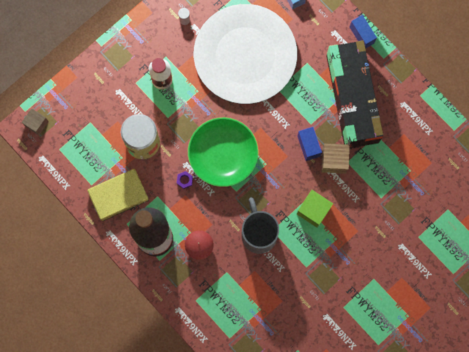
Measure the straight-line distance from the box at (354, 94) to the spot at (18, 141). Roughly 2.4 feet.
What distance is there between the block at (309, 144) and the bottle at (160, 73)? Approximately 1.1 feet.
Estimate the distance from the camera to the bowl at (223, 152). Around 7.2 feet.
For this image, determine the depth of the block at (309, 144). 7.1 feet.
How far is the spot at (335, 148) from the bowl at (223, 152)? Close to 0.8 feet.
